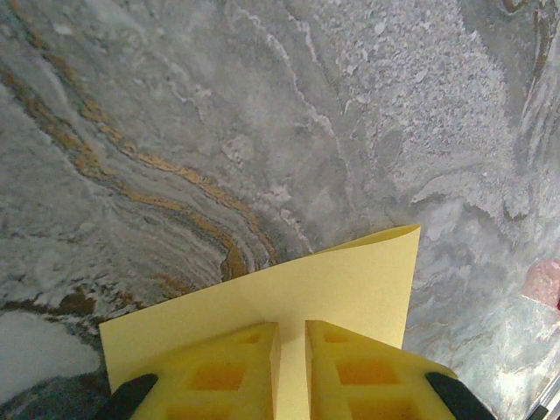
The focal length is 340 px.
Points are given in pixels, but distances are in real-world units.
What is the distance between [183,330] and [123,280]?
1.9 centimetres

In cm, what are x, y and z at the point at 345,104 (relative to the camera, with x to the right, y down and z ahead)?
(1.5, -2.6, 8.5)

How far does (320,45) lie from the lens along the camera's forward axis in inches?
2.99

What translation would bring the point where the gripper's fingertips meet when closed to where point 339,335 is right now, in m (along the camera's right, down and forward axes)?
(0.012, -0.006, -0.014)

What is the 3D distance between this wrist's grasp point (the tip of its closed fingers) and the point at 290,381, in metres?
0.02

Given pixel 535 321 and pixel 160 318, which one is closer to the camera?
pixel 160 318

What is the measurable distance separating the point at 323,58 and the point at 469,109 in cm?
7.2

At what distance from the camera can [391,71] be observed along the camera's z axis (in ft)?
0.30

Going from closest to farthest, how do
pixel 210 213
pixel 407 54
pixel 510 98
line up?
pixel 210 213, pixel 407 54, pixel 510 98

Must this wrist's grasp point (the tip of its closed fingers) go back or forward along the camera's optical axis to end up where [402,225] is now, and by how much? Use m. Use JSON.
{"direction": "forward", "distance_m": 0.024}

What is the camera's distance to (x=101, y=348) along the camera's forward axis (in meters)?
0.07

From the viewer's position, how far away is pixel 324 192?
89 mm

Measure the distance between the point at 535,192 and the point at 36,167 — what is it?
225 millimetres

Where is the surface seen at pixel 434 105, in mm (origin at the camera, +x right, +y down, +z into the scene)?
(48, -33, 108)

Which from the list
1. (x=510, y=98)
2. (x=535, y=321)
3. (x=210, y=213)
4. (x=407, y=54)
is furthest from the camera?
(x=535, y=321)

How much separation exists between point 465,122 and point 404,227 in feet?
0.15

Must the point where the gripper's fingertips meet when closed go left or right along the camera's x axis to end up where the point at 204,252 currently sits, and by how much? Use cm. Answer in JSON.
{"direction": "left", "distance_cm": 1.8}

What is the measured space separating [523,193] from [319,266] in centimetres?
14.5

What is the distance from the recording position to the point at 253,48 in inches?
2.62

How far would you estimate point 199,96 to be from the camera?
0.06 metres

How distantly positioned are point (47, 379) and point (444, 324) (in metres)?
0.16

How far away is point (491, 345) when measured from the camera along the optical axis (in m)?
0.22

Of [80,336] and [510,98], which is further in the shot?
[510,98]

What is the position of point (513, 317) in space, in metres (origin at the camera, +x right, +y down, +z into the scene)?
(0.157, 0.073, 0.233)

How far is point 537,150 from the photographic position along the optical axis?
0.569ft

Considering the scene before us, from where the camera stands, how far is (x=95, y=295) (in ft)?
0.20

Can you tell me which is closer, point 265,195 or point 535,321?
point 265,195
